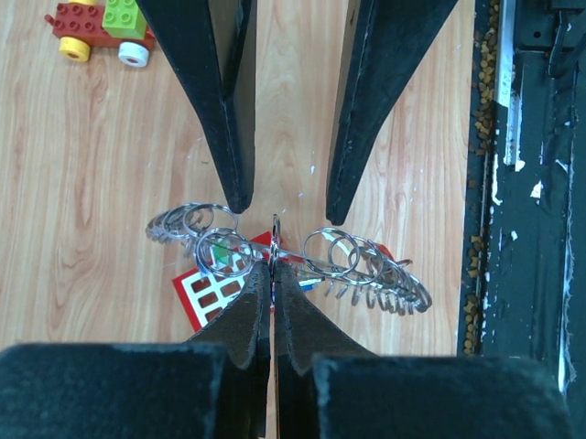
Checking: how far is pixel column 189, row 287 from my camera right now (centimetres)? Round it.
Around 34 centimetres.
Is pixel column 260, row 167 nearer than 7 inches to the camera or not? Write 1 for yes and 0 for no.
0
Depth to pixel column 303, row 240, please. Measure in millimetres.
It's roughly 364 millimetres from the lens.
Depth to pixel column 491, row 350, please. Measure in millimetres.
That's 345 millimetres.
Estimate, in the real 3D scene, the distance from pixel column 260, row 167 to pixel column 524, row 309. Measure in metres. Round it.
Approximately 0.26 metres.
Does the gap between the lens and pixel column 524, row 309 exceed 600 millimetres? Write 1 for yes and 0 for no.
0
